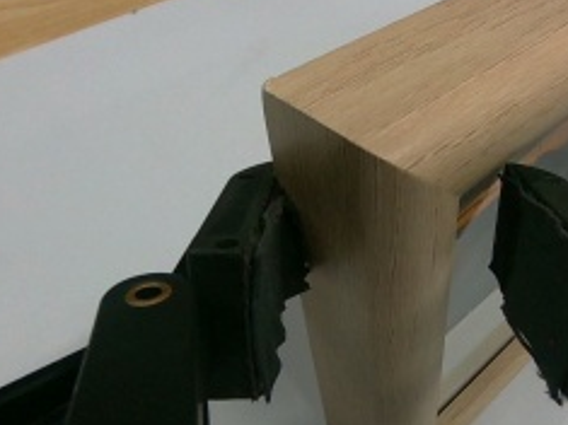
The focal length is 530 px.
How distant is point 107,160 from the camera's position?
23.3 centimetres

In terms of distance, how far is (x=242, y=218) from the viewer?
0.265ft

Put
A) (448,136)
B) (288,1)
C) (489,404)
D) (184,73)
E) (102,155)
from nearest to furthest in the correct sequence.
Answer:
(448,136) < (489,404) < (102,155) < (184,73) < (288,1)

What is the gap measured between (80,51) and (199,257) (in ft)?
0.796

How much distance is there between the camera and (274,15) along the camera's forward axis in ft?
0.981

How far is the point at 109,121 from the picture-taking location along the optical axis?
0.247 m

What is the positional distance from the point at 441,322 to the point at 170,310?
4.7 centimetres

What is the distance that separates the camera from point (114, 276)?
0.199 meters

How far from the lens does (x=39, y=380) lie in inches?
2.73

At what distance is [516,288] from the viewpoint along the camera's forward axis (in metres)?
0.081

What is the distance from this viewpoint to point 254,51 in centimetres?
27.8

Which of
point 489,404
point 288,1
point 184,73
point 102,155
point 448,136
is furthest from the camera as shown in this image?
point 288,1

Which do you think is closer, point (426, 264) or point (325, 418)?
point (426, 264)

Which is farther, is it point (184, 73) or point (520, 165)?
point (184, 73)

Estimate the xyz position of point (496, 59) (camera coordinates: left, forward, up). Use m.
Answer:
(-0.034, 0.080, 0.025)

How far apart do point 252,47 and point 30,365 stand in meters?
0.183

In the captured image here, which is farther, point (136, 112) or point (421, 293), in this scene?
point (136, 112)

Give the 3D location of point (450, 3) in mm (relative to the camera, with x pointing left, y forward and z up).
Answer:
(-31, 93, 39)

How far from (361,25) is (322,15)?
2.4cm

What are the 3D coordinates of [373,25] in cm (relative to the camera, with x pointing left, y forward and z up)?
(-5.2, 29.4, 10.8)

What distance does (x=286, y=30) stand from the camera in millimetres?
290

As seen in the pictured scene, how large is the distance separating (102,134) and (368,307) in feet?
0.618

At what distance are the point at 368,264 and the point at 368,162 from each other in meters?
0.019
